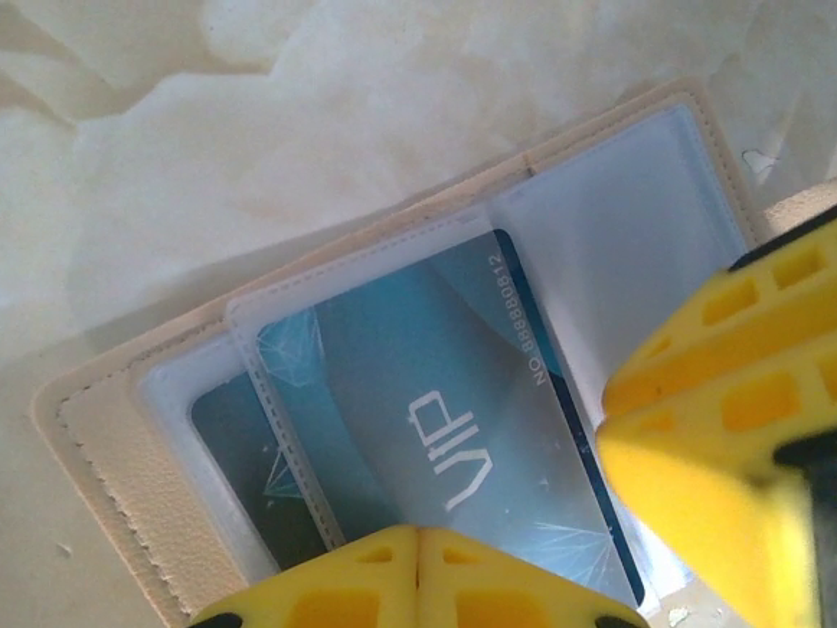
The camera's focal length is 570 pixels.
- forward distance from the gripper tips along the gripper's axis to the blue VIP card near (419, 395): 0.018 m
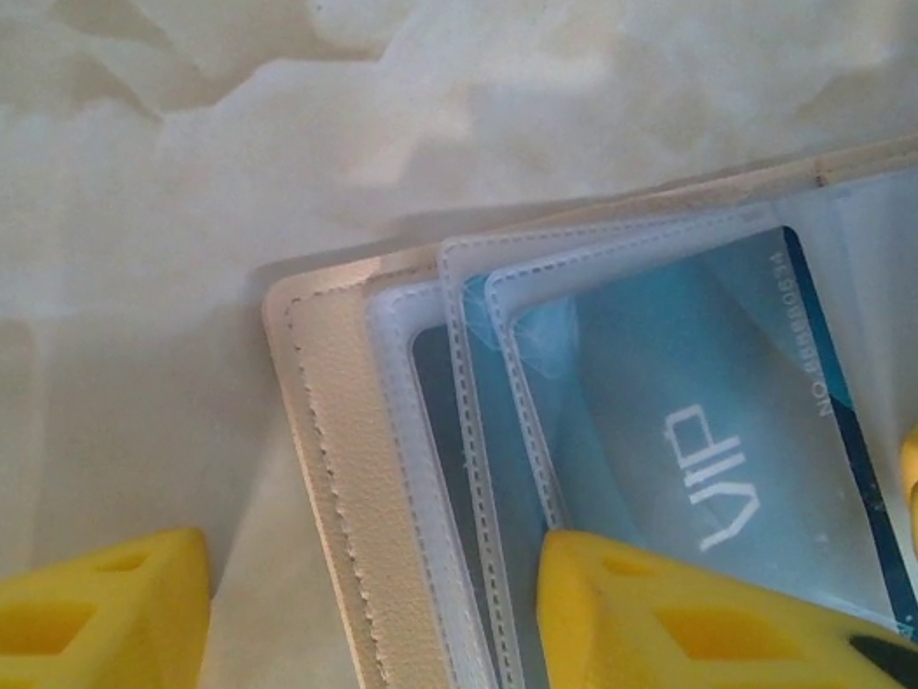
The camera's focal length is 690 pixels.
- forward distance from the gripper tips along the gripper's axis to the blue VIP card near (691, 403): 0.021 m
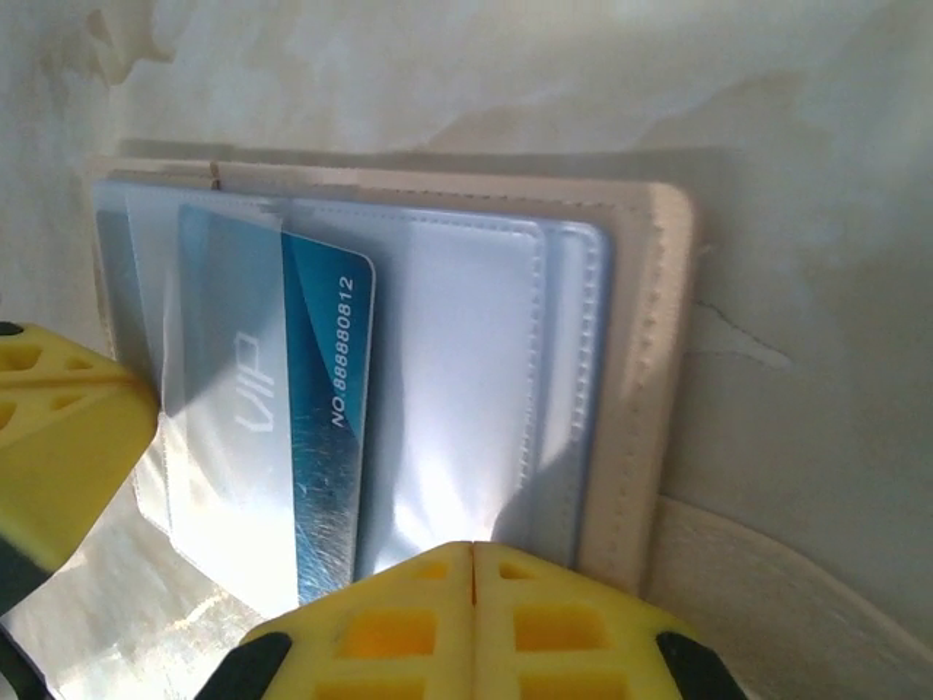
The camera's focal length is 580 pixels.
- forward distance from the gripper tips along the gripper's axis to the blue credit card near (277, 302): 0.034 m
